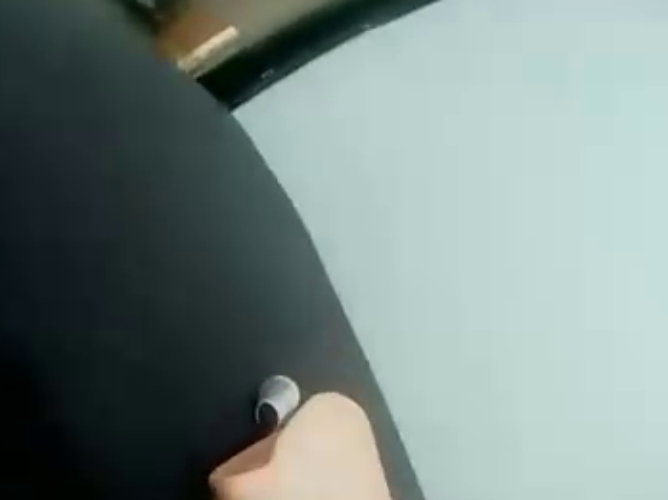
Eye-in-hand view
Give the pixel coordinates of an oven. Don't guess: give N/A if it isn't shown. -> N/A
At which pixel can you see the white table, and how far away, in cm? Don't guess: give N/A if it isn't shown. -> (594,313), 50 cm
